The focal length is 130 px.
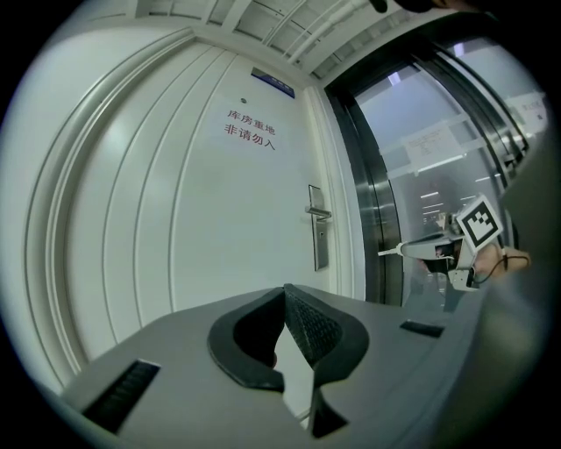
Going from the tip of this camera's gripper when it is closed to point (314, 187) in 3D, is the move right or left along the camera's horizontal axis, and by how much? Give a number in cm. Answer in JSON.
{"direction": "right", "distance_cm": 12.4}

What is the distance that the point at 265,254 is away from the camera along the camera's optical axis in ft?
1.167

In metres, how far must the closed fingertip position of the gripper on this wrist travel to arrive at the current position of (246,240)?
0.246

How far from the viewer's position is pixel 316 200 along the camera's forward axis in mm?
523

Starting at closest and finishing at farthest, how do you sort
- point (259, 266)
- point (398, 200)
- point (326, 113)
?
1. point (259, 266)
2. point (398, 200)
3. point (326, 113)

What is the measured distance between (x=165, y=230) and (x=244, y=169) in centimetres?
26.2

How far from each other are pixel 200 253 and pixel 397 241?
0.923 m

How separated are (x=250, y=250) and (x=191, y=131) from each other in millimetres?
376

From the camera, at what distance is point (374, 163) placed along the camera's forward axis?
752 millimetres

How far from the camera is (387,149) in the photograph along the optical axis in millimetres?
683

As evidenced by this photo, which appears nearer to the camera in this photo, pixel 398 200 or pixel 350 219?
pixel 350 219

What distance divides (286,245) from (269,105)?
0.617 m

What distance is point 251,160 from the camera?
0.382 meters

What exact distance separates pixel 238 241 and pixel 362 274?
0.647 meters

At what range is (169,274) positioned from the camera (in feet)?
0.708

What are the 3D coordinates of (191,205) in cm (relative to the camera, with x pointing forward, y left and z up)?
(26.7, 21.0, 4.1)

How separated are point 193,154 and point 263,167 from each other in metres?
0.210

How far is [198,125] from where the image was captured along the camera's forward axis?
0.967 feet

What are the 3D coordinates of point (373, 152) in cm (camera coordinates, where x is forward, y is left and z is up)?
(75.4, -63.9, 50.1)

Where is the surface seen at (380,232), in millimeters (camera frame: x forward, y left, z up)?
(695, -596, -58)

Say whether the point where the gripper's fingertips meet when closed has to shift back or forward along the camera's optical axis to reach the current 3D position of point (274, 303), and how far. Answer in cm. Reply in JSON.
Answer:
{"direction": "back", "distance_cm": 2.2}

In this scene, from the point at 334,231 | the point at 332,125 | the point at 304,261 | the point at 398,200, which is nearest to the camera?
the point at 304,261

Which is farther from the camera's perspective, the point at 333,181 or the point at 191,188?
the point at 333,181

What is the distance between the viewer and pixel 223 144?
0.334 meters

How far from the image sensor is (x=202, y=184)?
0.288 metres

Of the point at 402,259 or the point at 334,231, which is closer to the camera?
the point at 334,231

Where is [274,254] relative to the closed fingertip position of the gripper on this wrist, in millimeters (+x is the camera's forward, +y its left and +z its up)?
(264, 31, -38)
